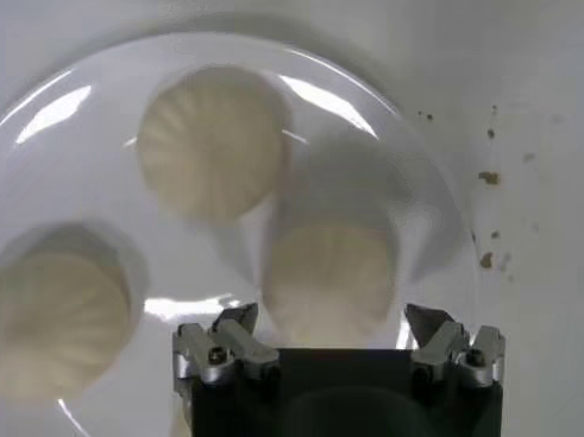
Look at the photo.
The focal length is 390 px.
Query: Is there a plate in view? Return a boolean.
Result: True
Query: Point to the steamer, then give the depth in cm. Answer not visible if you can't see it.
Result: not visible
